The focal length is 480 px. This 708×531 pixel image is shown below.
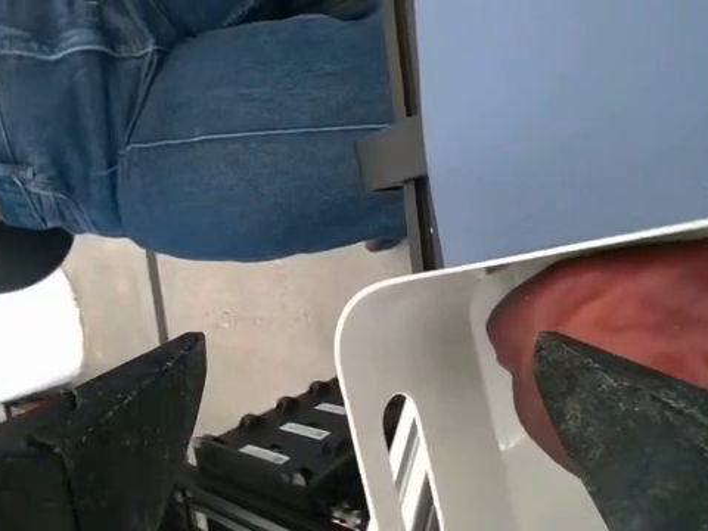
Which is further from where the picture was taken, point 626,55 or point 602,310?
point 626,55

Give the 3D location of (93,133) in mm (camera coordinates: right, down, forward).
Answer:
(-218, -110, 381)

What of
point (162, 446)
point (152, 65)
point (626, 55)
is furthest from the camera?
point (152, 65)

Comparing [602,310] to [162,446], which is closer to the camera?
[162,446]

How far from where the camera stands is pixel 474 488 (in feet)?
0.605

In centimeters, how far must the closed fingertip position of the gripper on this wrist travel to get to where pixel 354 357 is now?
5.3

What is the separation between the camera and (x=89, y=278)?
1.881 meters

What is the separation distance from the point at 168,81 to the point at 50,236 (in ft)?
0.683

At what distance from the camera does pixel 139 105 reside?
394mm

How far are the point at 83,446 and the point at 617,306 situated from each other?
0.431ft

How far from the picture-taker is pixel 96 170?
393mm

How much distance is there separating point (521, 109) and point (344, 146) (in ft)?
0.576

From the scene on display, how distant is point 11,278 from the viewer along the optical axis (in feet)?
1.444

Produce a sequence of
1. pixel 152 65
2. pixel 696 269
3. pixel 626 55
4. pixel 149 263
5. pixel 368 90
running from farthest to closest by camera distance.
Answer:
1. pixel 149 263
2. pixel 152 65
3. pixel 368 90
4. pixel 626 55
5. pixel 696 269

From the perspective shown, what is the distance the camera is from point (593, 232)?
6.79 inches

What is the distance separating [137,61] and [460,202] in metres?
0.333

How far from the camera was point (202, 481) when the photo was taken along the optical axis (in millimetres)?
346

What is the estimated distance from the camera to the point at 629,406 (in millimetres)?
79

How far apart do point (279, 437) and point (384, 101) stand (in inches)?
10.11

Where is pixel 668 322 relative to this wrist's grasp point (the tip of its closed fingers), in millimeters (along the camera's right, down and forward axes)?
(79, -4, 19)

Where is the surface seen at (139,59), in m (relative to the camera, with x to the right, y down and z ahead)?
(-0.184, -0.176, 0.392)

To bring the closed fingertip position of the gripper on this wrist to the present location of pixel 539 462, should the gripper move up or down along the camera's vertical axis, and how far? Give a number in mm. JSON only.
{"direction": "down", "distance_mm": 59}

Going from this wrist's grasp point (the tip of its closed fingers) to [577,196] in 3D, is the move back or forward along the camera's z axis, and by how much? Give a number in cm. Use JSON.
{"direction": "forward", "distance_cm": 6.5}

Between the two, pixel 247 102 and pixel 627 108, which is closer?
pixel 627 108

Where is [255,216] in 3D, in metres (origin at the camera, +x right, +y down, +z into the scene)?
(-0.080, -0.040, 0.378)

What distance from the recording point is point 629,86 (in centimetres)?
16.1

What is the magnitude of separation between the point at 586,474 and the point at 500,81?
145 millimetres
